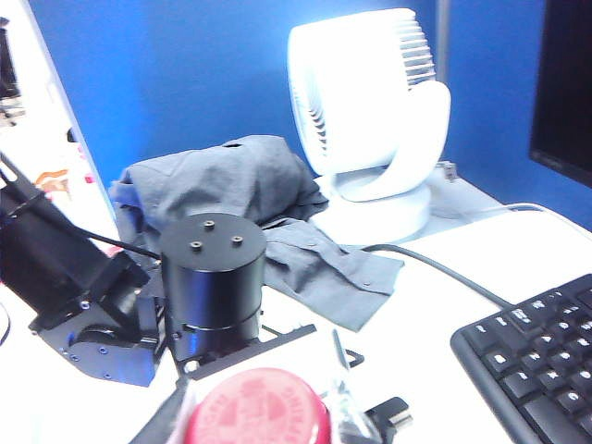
<question>Should a hand pushing the white fan at <371, 106> toward the gripper rest on its right side, camera's view?</question>
<answer>yes</answer>
<question>With x set to the red cap at <264, 406>'s center column, would img[:, :x] contain the white fan at <371, 106>'s center?</question>
<answer>no</answer>
<question>If the photo were flipped upside down, which of the red cap at <264, 406> or the white fan at <371, 106> would end up nearer the top edge?</question>
<answer>the red cap</answer>
